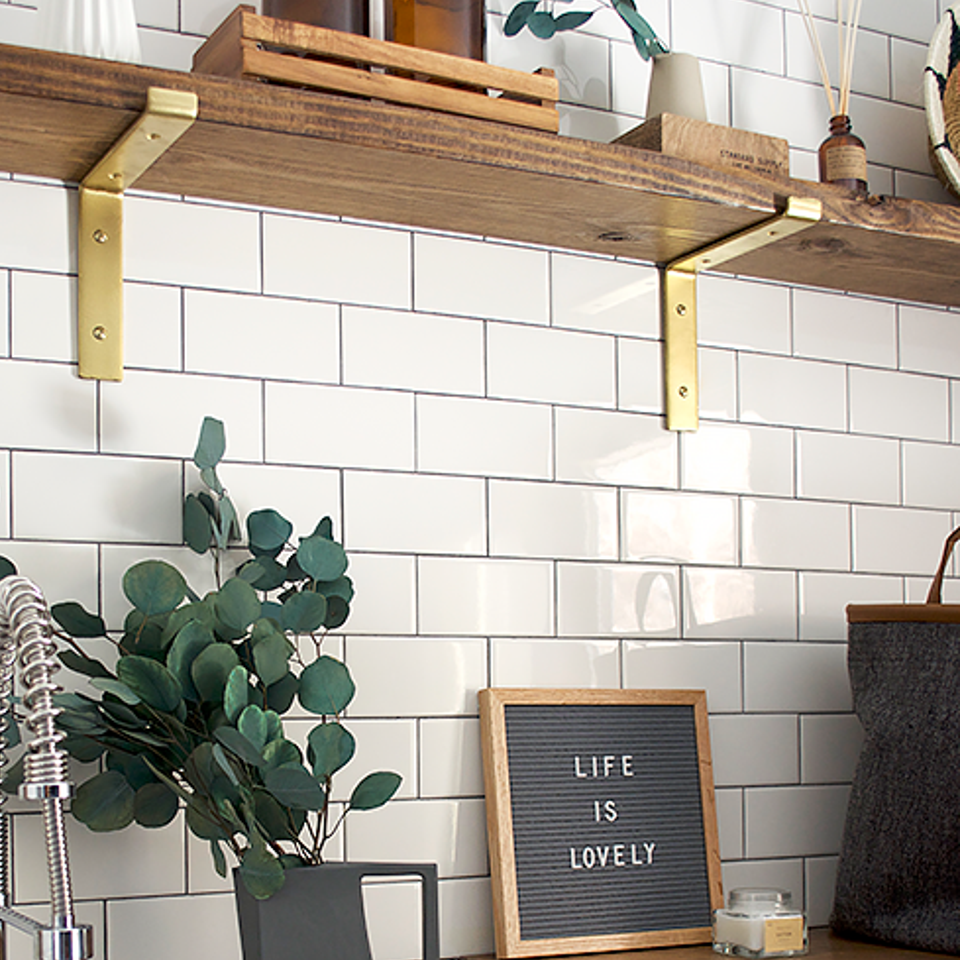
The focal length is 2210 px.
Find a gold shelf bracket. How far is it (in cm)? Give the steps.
Position in the image: (108, 230)
Opposite edges: (81, 375), (156, 89)
Apparent size = sqrt((156 - 81)^2 + (375 - 89)^2) = 296 px
Physical size: about 26.6 cm
Distance = focal length * physical size / apparent size = 2210 * 26.6 / 296 = 198.6 cm
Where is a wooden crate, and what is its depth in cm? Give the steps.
Position in the image: (375, 71)
Opposite edges: (207, 40), (552, 103)
Apparent size = sqrt((552 - 207)^2 + (103 - 40)^2) = 351 px
Physical size: about 30.8 cm
Distance = focal length * physical size / apparent size = 2210 * 30.8 / 351 = 193.9 cm
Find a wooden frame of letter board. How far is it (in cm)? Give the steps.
Position in the image: (507, 825)
Opposite edges: (574, 690), (586, 953)
Apparent size = sqrt((586 - 574)^2 + (953 - 690)^2) = 263 px
Physical size: about 25.5 cm
Distance = focal length * physical size / apparent size = 2210 * 25.5 / 263 = 214.3 cm
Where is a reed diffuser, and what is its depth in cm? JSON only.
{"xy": [841, 136], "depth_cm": 228.5}
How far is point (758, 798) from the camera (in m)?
2.328
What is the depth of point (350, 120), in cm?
190.8
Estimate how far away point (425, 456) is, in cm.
214.1
